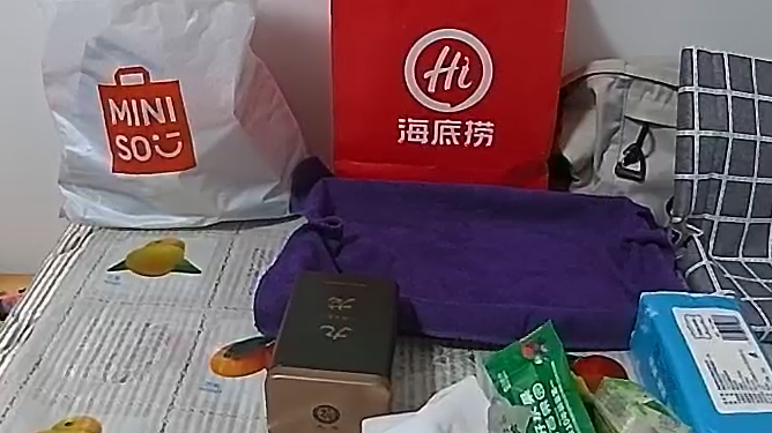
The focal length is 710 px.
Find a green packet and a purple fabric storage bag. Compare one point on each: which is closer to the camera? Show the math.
Green packet: at (528, 374), depth ≈ 45.9 cm
Purple fabric storage bag: at (483, 264), depth ≈ 66.3 cm
Comparison: 45.9 < 66.3
Closer: green packet
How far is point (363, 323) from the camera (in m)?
0.492
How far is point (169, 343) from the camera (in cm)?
56.2
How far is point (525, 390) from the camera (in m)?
0.458
